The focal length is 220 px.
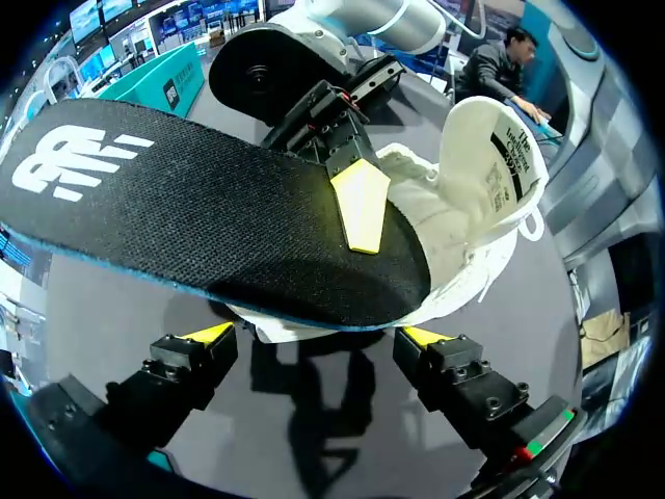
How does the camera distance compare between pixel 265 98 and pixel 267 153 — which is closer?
pixel 267 153

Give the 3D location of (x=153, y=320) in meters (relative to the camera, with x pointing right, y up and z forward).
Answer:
(-0.177, -0.074, 0.166)

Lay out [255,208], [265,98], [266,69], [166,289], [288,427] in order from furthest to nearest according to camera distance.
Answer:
[166,289]
[288,427]
[265,98]
[266,69]
[255,208]

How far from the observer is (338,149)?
0.343 ft

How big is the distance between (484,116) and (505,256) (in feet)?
0.46

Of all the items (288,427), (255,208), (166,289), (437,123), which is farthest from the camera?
(437,123)

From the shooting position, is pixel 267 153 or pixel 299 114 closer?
pixel 267 153

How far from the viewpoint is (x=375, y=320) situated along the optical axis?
8.9 centimetres

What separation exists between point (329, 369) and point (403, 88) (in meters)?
0.55

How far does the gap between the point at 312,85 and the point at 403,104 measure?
1.077ft

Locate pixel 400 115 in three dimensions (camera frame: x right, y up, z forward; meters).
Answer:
(0.132, 0.234, 0.321)

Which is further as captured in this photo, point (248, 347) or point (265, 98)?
point (248, 347)

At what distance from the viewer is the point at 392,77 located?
10.0cm

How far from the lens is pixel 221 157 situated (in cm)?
6.2

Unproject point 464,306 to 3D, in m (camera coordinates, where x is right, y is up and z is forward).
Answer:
(0.141, -0.058, 0.185)

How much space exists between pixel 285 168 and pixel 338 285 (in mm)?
49

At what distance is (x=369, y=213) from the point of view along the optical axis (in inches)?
3.77

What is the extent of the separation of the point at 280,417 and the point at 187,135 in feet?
0.65

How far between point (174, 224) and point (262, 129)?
0.993ft

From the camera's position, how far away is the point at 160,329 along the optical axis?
164 mm

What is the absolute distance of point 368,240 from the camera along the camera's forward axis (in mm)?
97

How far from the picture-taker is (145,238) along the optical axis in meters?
0.04

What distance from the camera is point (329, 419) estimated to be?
142 millimetres
